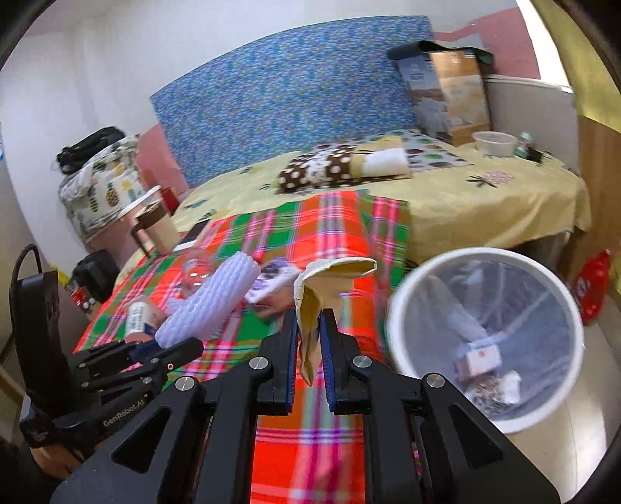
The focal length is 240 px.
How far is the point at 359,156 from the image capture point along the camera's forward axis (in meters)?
0.736

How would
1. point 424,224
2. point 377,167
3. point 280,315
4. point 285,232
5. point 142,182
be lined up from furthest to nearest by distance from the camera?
point 142,182
point 377,167
point 424,224
point 285,232
point 280,315

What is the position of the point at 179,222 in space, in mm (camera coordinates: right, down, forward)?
(-597, -170, 1039)

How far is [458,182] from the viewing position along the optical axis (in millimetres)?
589

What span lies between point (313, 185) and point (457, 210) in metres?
0.495

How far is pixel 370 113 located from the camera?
4.001 ft

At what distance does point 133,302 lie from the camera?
296 millimetres

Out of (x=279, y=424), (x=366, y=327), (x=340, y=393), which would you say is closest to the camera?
(x=340, y=393)

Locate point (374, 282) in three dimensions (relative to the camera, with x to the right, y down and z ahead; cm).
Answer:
(9.6, 3.3, 31.3)

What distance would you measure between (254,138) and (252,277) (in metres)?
1.417

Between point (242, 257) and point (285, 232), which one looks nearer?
point (242, 257)

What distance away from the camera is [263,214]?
507 millimetres

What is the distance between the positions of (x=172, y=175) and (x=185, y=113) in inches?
18.44

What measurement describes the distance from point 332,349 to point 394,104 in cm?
154.7

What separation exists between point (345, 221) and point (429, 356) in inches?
10.35

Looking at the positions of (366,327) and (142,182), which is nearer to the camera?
(366,327)

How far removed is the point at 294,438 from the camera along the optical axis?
156 millimetres

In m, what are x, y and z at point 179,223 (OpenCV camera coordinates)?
(-0.592, -0.163, 1.027)

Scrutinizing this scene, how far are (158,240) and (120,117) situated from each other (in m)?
1.549

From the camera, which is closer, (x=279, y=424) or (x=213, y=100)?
(x=279, y=424)

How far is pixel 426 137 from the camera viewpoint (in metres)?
1.080

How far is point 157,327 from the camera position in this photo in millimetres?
310

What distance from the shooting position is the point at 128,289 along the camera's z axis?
45.6cm
